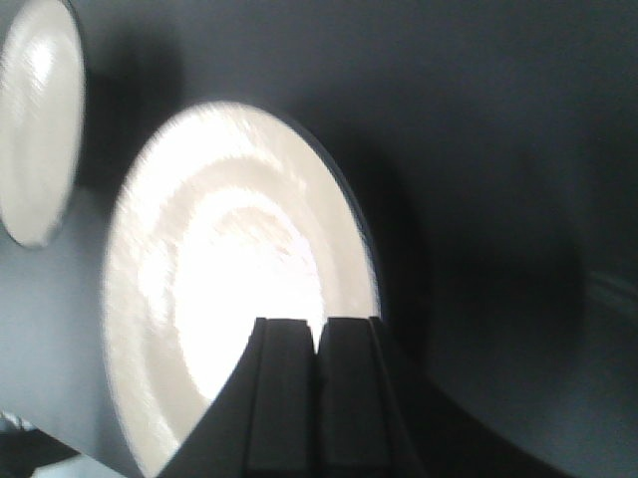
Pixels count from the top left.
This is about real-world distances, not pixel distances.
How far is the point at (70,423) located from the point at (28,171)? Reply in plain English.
~23.1 centimeters
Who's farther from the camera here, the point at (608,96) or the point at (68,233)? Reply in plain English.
The more distant is the point at (68,233).
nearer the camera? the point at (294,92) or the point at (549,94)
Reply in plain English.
The point at (549,94).
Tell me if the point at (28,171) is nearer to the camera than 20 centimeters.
no
